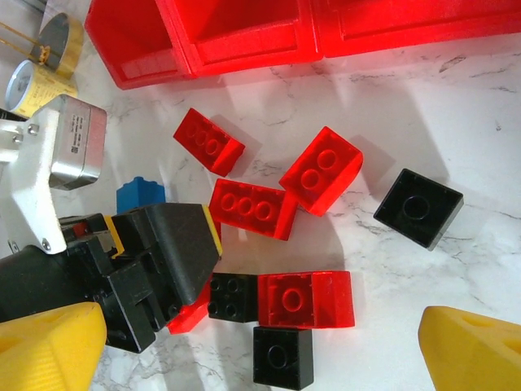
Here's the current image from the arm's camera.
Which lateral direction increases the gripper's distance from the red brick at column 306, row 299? left
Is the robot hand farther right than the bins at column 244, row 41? yes
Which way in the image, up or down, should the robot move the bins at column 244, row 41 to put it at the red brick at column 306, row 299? down
